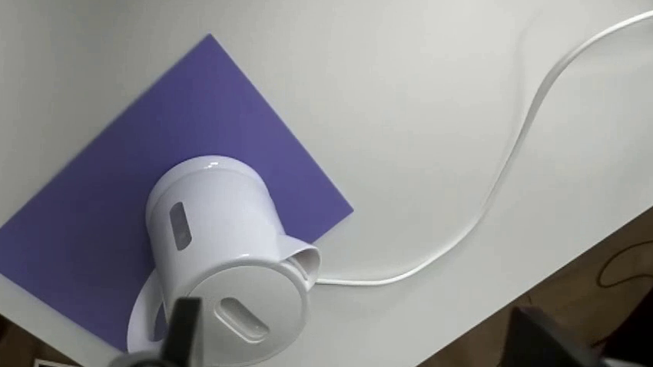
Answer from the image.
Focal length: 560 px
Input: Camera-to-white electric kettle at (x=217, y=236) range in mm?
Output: 463 millimetres
